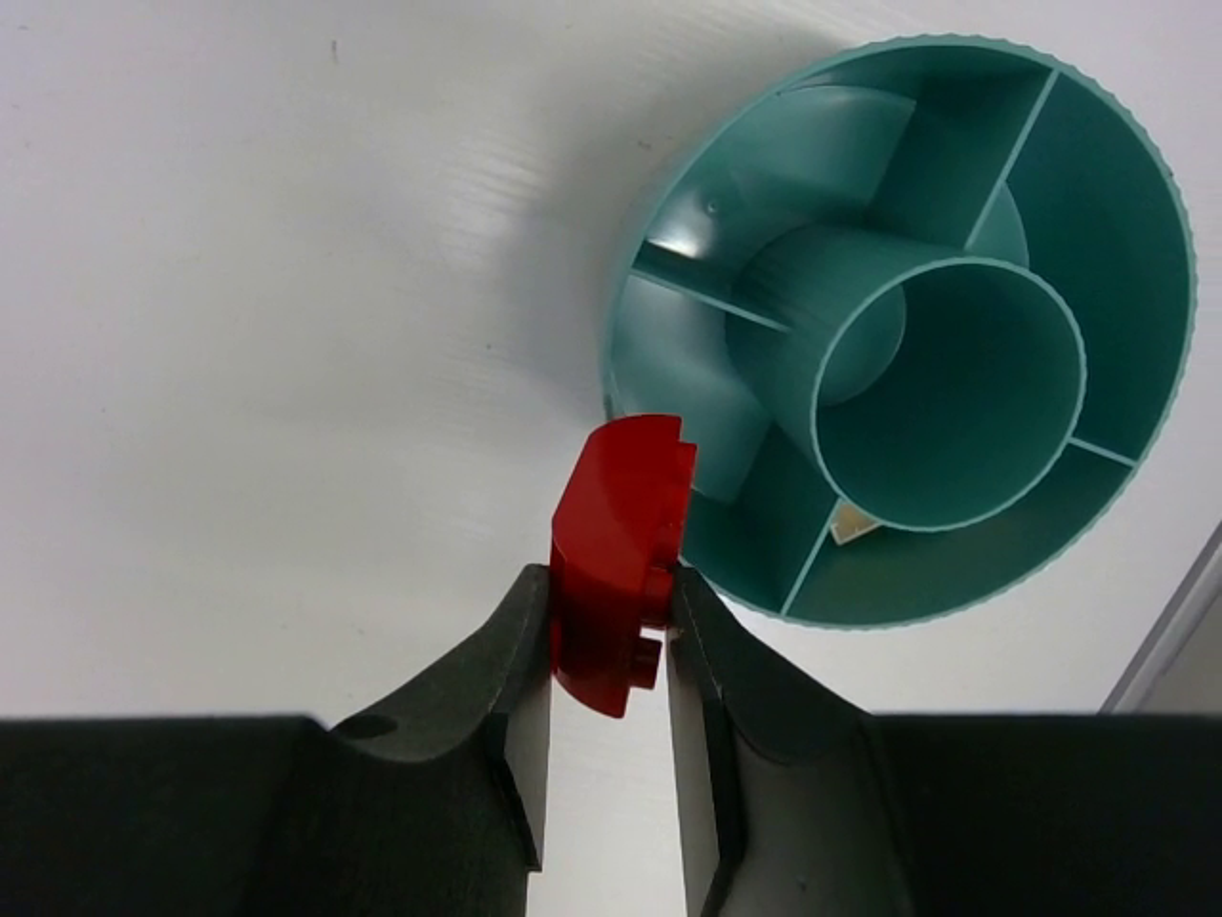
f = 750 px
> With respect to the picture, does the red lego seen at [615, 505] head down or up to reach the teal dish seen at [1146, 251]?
up
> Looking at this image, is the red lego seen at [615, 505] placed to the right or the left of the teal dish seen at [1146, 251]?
left
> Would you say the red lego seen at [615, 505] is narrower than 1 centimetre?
no
